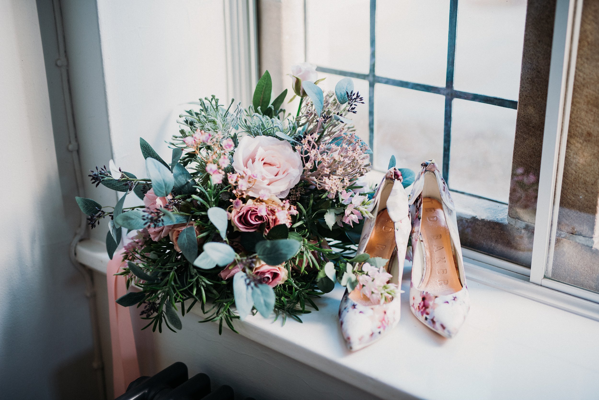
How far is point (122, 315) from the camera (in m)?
0.970
